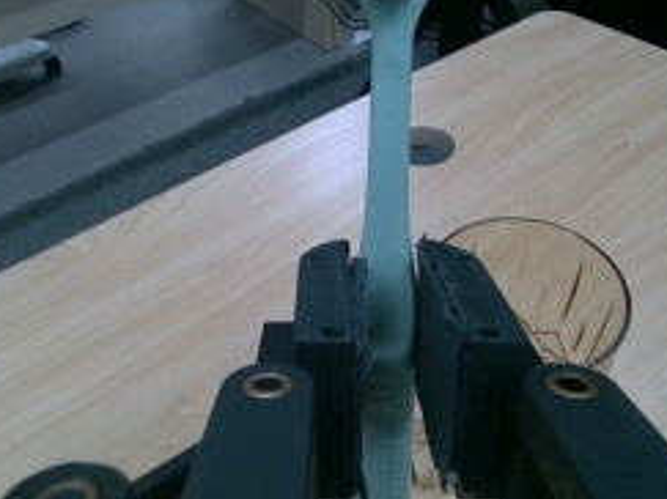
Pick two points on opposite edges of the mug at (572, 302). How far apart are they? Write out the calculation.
True span ~ 6.8 cm
Opposite edges: (502, 217), (613, 352)
Apparent span = sqrt((613 - 502)**2 + (352 - 217)**2) = 175 px
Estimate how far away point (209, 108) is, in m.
1.527
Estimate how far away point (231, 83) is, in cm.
159.7
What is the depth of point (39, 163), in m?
1.439
